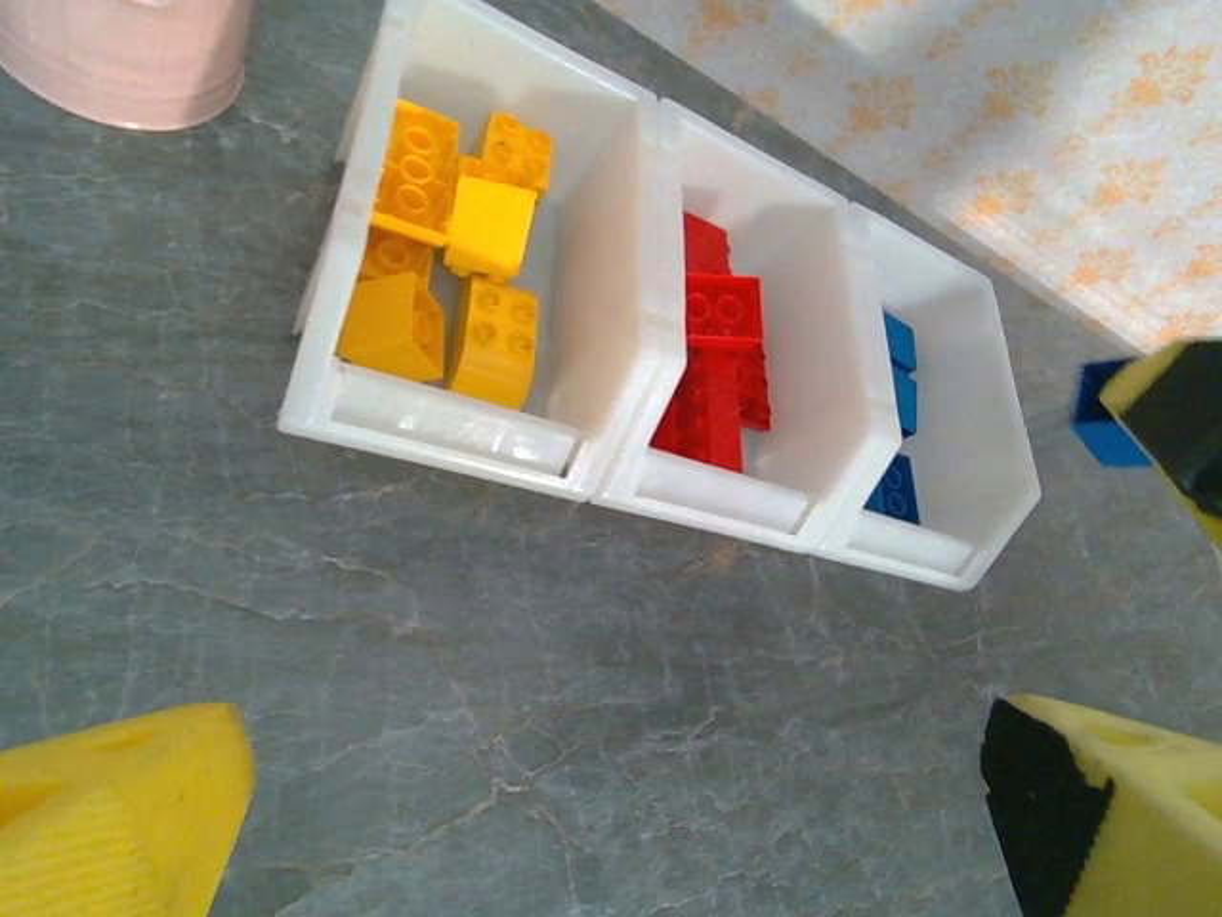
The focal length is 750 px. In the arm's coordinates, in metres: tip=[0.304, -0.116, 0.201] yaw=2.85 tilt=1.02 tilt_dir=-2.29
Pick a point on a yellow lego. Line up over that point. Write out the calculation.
Yellow lego: pixel (499, 335)
Spot straight below the gripper: (291, 783)
Error right in the image ≈ 0.049 m
Error up in the image ≈ 0.173 m
Image right, in the arm's axes = (cos(yaw), sin(yaw)) = (cos(2.85), sin(2.85)) = (-0.958, 0.287)
Image up, in the arm's axes = (-sin(yaw), cos(yaw)) = (-0.287, -0.958)
Move = error right × image right + error up × image up = 0.049 × (-0.958, 0.287) + 0.173 × (-0.287, -0.958) = (-0.097, -0.152) m
New position = tip + move = (0.304, -0.116) + (-0.097, -0.152) = (0.207, -0.268) m
Length of the move = √((-0.097)² + (-0.152)²) = 0.180 m
Lined up before moving (within 0.02 m)? 0.180 ≥ 0.02, so no
